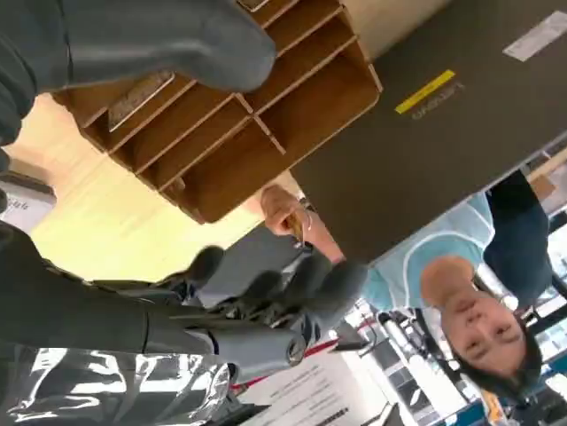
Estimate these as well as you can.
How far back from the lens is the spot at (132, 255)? About 0.605m from the camera.
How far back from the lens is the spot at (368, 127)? About 0.460m from the camera.
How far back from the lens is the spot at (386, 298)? About 0.982m from the camera.
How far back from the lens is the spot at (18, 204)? About 0.359m from the camera.
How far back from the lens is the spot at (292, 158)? About 0.344m from the camera.
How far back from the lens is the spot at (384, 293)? About 0.981m from the camera.
